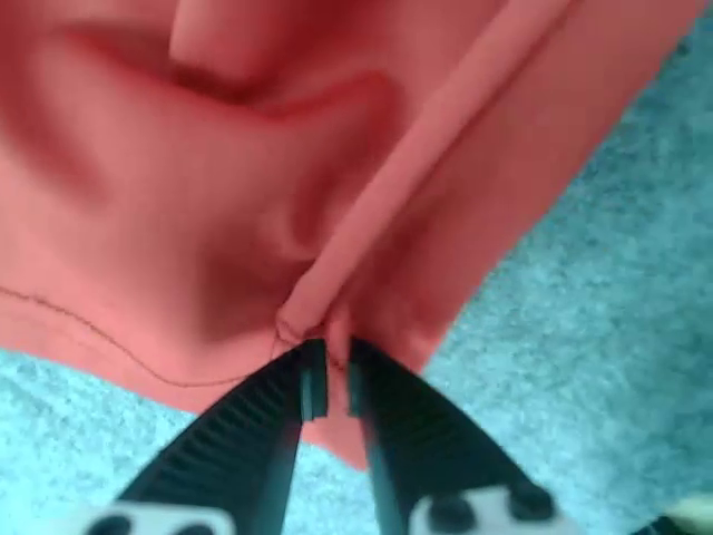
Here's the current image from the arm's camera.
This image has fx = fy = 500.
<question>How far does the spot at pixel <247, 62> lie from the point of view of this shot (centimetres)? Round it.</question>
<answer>The spot at pixel <247, 62> sits about 11 cm away.</answer>
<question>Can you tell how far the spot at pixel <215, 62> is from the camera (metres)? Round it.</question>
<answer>Roughly 0.11 m from the viewpoint.</answer>
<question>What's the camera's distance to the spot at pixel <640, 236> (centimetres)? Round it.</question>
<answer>It's roughly 12 cm from the lens.</answer>
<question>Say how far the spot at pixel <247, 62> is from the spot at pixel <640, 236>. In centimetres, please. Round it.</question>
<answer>~10 cm</answer>
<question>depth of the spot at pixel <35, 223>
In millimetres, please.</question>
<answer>I'd say 126 mm.</answer>
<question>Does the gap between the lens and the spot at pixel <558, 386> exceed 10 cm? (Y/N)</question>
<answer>Y</answer>
